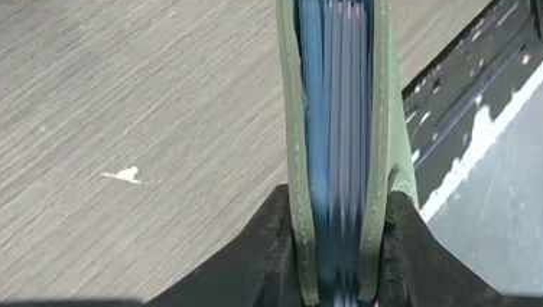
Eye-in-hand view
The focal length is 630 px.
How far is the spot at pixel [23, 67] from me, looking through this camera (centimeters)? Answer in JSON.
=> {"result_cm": 29.3}
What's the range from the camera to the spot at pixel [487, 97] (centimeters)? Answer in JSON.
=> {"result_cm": 56.5}
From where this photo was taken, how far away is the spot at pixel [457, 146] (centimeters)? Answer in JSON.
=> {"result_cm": 55.0}
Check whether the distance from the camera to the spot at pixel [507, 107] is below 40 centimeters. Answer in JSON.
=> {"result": false}
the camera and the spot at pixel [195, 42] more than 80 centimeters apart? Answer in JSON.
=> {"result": false}
